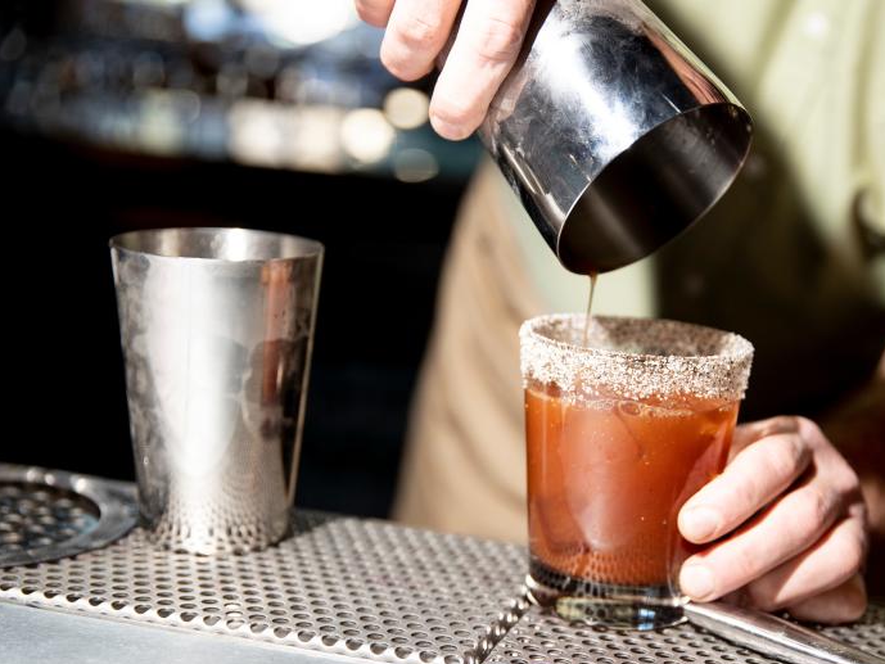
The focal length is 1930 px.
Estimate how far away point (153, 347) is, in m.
0.803
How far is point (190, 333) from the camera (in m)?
0.797
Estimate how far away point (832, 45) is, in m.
1.119
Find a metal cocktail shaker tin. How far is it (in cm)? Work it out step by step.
Pixel: (217, 378)
Opposite edges: (215, 229), (217, 552)
Span in the image = sqrt((217 - 215)**2 + (552 - 229)**2) = 323 px
Actual span ~ 13.7 cm
Depth = focal length * actual span / span in the image = 1930 * 13.7 / 323 = 81.9 cm
